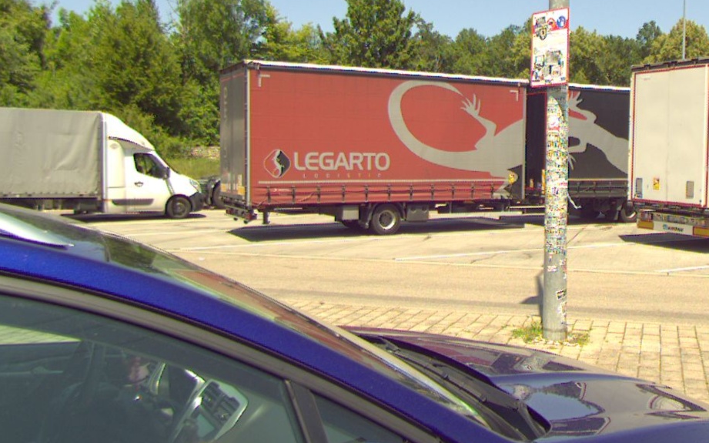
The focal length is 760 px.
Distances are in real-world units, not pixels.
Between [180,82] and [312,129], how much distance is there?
23.7m

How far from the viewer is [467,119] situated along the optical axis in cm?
1996

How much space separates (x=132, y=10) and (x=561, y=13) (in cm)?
4184

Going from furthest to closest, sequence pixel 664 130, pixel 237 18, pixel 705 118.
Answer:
pixel 237 18 → pixel 664 130 → pixel 705 118

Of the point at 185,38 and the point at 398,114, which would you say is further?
the point at 185,38

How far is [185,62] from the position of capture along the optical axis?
154ft

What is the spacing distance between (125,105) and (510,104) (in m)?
19.8

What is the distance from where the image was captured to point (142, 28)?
38713 mm

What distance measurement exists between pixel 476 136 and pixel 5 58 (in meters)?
31.2

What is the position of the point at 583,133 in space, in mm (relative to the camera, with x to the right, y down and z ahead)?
(6714, -2464, 21491)

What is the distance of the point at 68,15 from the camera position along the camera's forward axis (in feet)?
154

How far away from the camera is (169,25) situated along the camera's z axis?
46.0m

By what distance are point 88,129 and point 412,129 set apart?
32.6 feet

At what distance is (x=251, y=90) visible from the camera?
17654 millimetres

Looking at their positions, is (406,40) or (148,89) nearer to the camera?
(148,89)

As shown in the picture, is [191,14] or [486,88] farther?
[191,14]

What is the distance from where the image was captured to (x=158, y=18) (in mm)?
46783

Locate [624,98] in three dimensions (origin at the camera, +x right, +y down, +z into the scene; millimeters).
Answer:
(6371, -2779, 17112)

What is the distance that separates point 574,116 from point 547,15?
1581 cm

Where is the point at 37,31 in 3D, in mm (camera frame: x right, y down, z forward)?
(-18458, -10826, 47319)

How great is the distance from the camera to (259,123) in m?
17.8

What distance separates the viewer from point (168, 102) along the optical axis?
129 ft

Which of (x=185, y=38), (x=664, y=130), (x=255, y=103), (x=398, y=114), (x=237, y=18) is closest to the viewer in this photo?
(x=664, y=130)
